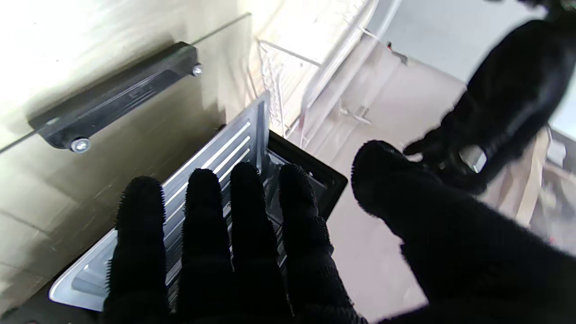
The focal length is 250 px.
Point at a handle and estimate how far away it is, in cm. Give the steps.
Pixel: (116, 97)
Endpoints: (46, 142), (197, 56)
Size in the image = sqrt((197 - 46)^2 + (142 - 56)^2) = 174 px
Physical size ≈ 11.7 cm
Distance from the camera = focal length * physical size / size in the image = 250 * 11.7 / 174 = 16.8 cm
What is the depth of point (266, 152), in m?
0.326
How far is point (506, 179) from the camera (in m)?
0.693
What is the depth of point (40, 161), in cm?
16.4
